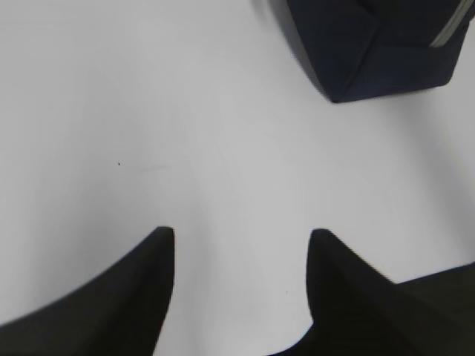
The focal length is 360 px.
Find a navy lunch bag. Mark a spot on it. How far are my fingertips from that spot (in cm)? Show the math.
Where the fingertips would meet: at (244, 261), depth ≈ 12.0 cm
Navy lunch bag: at (372, 52), depth ≈ 31.6 cm
Forward = object depth − fingertip depth = 31.6 − 12.0 = 19.6 cm
Right of the fingertips ≈ 11.4 cm
Down from the fingertips ≈ -12.9 cm
Total distance = √(forward² + right² + down²) = √(19.6² + 11.4² + (-12.9)²) = 26.1 cm
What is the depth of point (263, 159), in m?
0.359
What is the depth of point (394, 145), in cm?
37.6
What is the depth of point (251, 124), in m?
0.375
